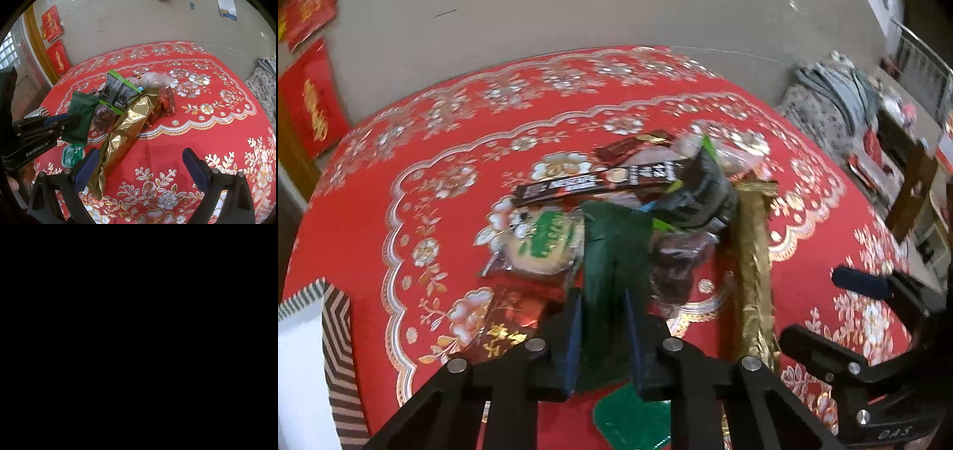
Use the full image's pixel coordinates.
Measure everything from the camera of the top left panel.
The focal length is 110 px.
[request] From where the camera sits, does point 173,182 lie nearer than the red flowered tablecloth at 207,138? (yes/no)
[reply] yes
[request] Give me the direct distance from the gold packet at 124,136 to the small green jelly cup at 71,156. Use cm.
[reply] The distance is about 10 centimetres.
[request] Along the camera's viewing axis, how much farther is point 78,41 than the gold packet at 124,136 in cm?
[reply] Just about 32 centimetres.
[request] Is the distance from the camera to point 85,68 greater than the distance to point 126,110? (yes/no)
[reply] yes
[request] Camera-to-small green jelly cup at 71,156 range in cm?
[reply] I'd estimate 14 centimetres.
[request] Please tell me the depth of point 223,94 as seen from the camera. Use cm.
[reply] Approximately 19 centimetres.
